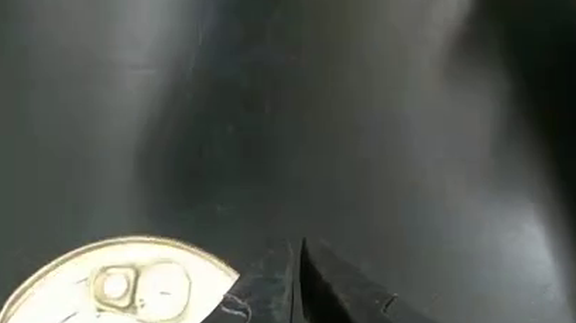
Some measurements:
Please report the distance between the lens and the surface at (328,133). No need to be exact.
Around 24cm.
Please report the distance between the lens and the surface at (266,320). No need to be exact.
Around 7cm.
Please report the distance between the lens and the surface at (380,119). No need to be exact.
Around 25cm.
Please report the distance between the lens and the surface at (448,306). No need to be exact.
Around 20cm.
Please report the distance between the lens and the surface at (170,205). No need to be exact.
Around 20cm.
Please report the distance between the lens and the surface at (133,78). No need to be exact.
Around 23cm.
